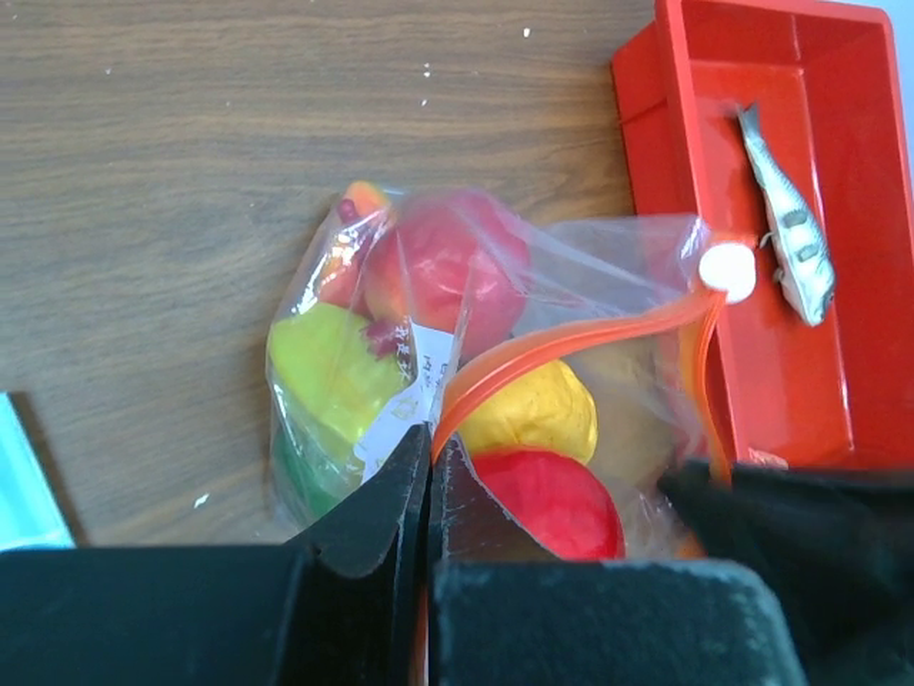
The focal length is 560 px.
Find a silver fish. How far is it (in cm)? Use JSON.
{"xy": [804, 275], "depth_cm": 49.8}
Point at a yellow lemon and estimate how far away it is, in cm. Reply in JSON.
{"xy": [544, 410], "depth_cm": 23.3}
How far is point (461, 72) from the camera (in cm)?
38.4
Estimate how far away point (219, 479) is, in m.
0.308
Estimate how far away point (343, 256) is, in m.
0.317
